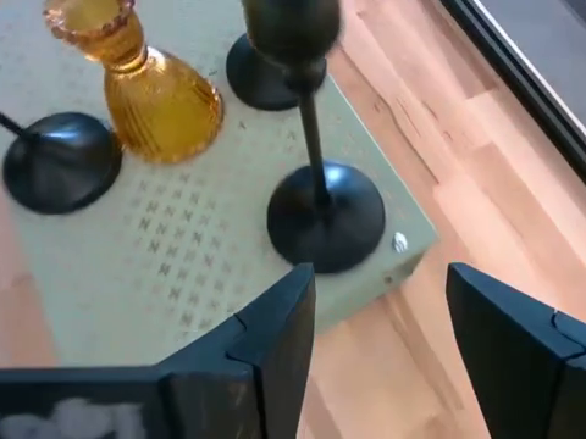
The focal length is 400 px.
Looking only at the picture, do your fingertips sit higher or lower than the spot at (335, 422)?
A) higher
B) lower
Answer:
A)
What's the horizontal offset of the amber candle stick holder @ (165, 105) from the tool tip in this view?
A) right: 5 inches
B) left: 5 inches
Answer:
B)
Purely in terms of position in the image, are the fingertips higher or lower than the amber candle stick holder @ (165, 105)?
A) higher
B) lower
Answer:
B)
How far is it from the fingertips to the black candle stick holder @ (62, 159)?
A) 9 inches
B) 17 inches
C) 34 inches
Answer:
A)
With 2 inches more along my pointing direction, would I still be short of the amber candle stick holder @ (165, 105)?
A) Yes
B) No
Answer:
A)
